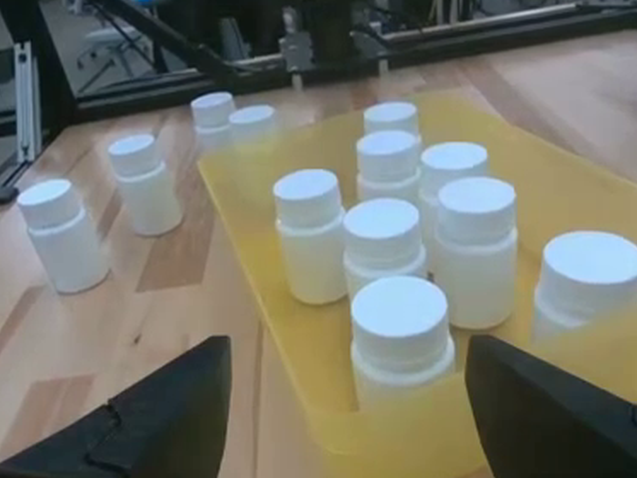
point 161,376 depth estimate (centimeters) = 8
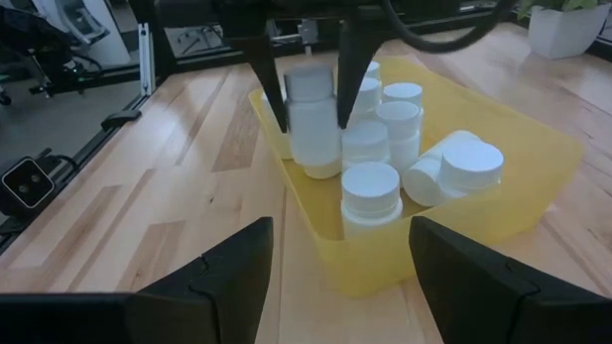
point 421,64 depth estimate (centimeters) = 53
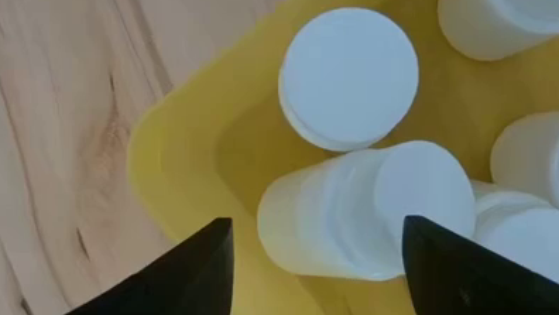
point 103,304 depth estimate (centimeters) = 7
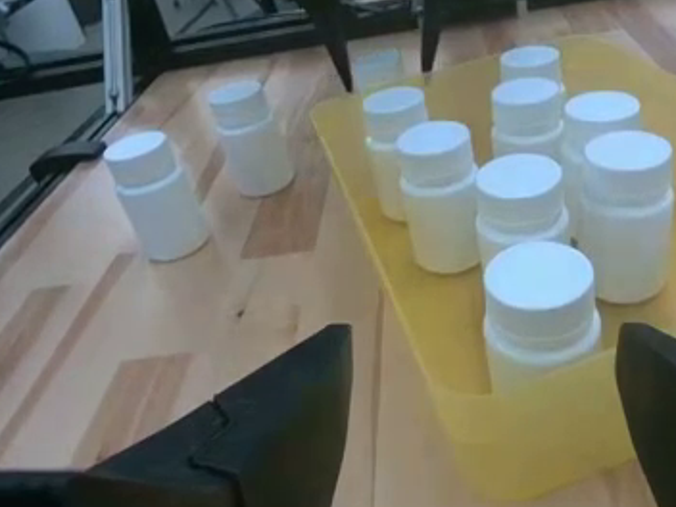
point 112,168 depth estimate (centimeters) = 37
